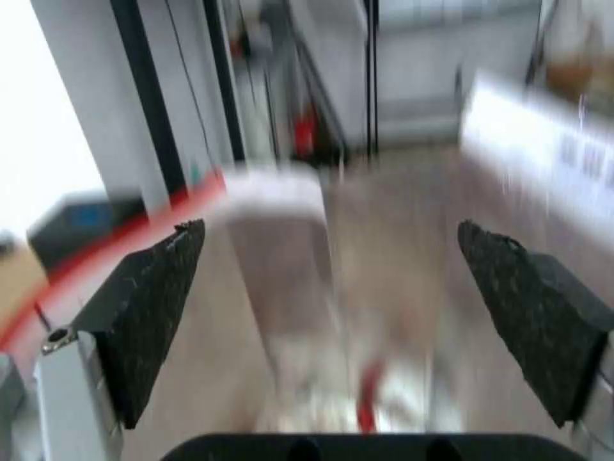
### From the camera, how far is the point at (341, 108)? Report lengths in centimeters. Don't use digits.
two hundred eighty-one centimetres

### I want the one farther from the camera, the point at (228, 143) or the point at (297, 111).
the point at (297, 111)

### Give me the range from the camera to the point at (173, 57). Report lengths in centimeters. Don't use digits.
ninety-four centimetres

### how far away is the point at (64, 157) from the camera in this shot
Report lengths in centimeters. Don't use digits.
seventy-one centimetres

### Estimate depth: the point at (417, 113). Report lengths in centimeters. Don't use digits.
two hundred eighty-one centimetres

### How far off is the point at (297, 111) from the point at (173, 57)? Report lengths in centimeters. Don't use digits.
one hundred forty-six centimetres

